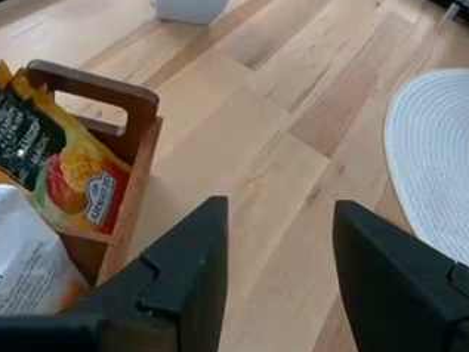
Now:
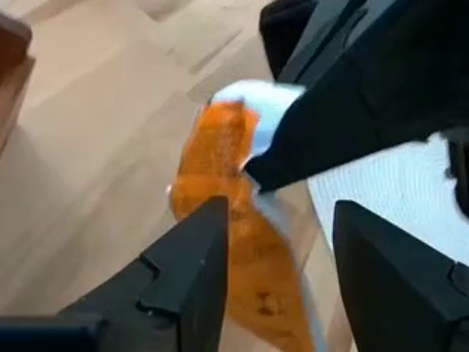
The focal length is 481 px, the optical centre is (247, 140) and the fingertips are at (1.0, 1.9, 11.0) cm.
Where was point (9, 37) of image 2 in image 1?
[142, 103]
